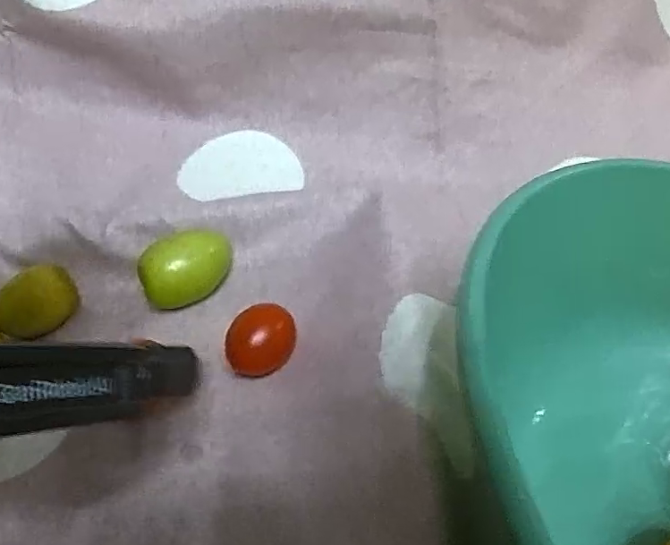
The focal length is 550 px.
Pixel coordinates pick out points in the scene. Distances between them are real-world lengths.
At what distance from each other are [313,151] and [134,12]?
130 mm

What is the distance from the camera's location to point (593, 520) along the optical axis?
0.487 ft

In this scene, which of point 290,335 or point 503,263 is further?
point 290,335

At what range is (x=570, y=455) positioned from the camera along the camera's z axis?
0.17 metres

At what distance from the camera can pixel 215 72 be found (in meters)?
0.30

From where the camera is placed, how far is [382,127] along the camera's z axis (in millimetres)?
316

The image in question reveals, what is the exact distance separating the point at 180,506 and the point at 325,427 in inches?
2.16

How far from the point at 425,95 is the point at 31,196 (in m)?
0.23

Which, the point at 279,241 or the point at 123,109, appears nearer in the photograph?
the point at 279,241

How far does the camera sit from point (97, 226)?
265 mm

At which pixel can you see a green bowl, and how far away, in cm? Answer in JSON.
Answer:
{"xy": [547, 350], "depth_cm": 17.6}

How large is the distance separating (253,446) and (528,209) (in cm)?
11.9

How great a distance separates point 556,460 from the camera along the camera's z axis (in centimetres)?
16.2

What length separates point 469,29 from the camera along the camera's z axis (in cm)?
30.0

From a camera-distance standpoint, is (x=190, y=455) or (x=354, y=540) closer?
(x=354, y=540)

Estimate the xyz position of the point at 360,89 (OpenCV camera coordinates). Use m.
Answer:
(0.020, -0.107, 0.310)

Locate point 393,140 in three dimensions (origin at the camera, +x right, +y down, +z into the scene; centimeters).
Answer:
(3.6, -7.7, 31.7)

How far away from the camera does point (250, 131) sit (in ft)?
1.04
